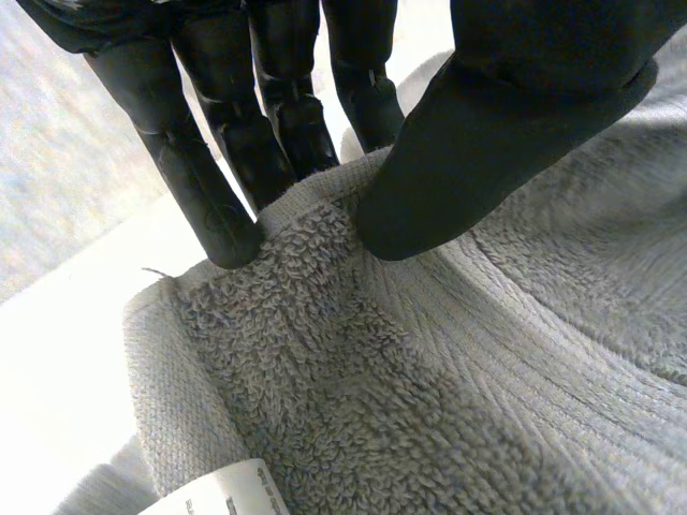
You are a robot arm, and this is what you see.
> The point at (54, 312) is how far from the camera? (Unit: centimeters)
42.0 cm
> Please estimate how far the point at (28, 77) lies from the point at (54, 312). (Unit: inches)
10.2 in
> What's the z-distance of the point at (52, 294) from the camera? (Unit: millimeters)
455 mm
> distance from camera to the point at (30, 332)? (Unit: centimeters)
40.8 cm
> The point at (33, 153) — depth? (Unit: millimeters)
471 mm
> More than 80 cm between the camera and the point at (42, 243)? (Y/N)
N
